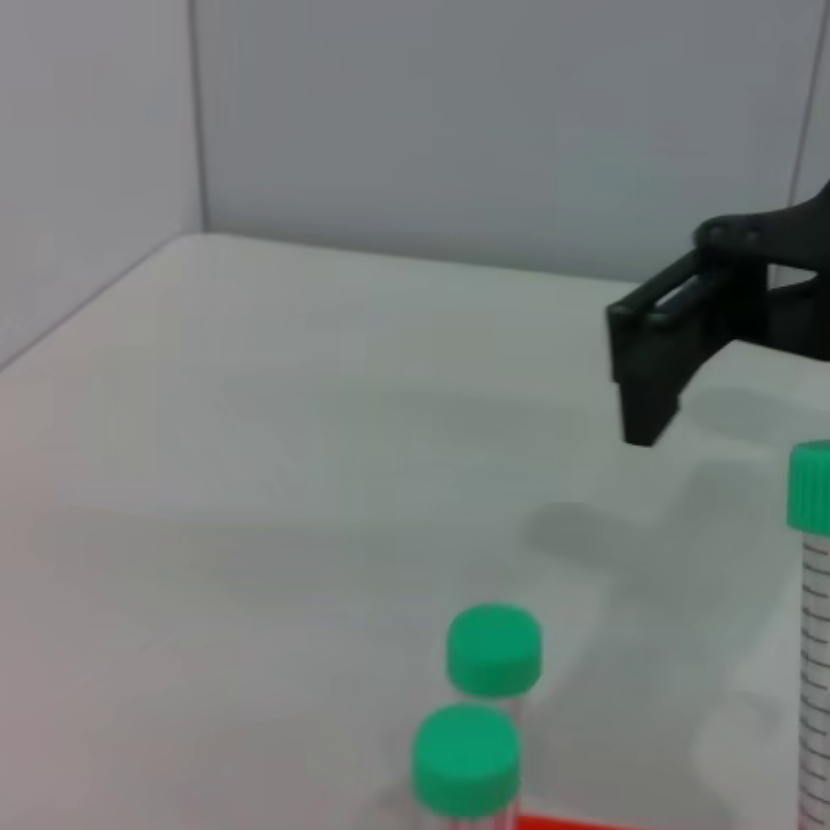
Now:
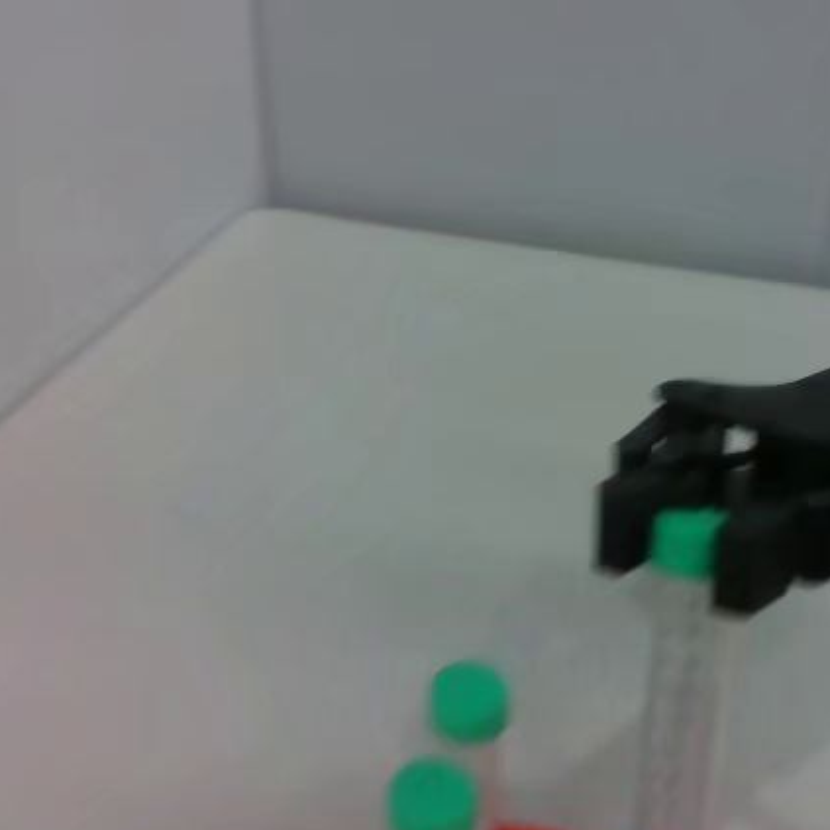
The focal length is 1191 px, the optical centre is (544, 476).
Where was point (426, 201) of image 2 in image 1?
[369, 225]
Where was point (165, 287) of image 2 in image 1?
[92, 304]
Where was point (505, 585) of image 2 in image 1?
[482, 590]
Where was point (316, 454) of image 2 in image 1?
[266, 463]
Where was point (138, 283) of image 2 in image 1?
[63, 295]
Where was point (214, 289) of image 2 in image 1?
[146, 307]
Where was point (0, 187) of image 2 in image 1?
out of view
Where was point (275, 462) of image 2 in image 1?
[220, 471]
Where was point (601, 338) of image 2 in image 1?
[561, 355]
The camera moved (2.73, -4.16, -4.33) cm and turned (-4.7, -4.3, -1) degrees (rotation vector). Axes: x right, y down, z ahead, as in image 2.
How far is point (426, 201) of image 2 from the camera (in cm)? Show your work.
In image 1: (369, 225)
Lens distortion: small
With the camera's turn undone = (369, 225) rotated by (4.7, 4.3, 1) degrees = (462, 121)
Parallax in y = 121 - 201 = -80 px
Pixels from centre = 121 - 476 = -355 px
Depth = (focal length · move down - pixels from centre · move ahead) / parallax = (1191 · (-4.16) - (-355) · (-4.33)) / (-80) = (-4954.56 - 1537.15) / (-80) = -6491.71 / (-80) = 81.1 cm
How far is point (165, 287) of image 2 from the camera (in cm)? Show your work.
In image 1: (92, 304)
Lens distortion: small
With the camera's turn undone = (92, 304) rotated by (4.7, 4.3, 1) degrees = (189, 201)
Parallax in y = 201 - 287 = -86 px
Pixels from centre = 201 - 476 = -275 px
Depth = (focal length · move down - pixels from centre · move ahead) / parallax = (1191 · (-4.16) - (-275) · (-4.33)) / (-86) = (-4954.56 - 1190.75) / (-86) = -6145.31 / (-86) = 71.5 cm
